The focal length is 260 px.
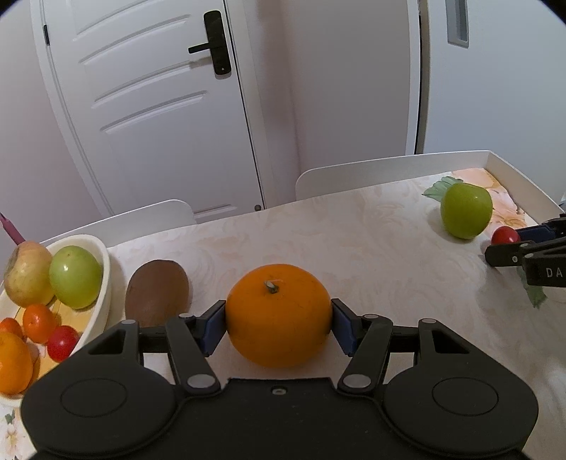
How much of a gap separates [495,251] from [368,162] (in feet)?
0.497

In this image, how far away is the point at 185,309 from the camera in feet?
0.602

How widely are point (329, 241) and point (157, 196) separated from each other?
1150 mm

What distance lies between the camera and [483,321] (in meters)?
0.145

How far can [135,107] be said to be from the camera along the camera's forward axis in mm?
862

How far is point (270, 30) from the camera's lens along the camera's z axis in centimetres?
76.2

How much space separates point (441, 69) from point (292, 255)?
0.326 metres

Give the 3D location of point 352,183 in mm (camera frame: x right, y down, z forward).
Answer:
(76, -65, 264)

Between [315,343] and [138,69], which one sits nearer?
[315,343]

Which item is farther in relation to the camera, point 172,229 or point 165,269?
point 172,229

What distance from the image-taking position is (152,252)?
24.3 centimetres

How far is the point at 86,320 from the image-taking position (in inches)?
7.17

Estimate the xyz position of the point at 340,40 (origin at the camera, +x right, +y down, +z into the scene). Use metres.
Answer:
(0.119, -0.404, 0.394)

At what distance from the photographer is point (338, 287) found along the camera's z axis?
0.190m

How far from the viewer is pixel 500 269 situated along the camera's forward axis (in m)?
0.172

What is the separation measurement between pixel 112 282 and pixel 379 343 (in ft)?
0.794

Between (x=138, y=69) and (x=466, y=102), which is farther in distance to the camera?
(x=138, y=69)

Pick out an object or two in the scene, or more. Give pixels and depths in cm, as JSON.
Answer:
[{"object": "orange", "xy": [278, 315], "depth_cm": 11.9}, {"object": "table", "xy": [371, 255], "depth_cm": 20.8}, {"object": "brown kiwi", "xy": [157, 292], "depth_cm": 16.8}]
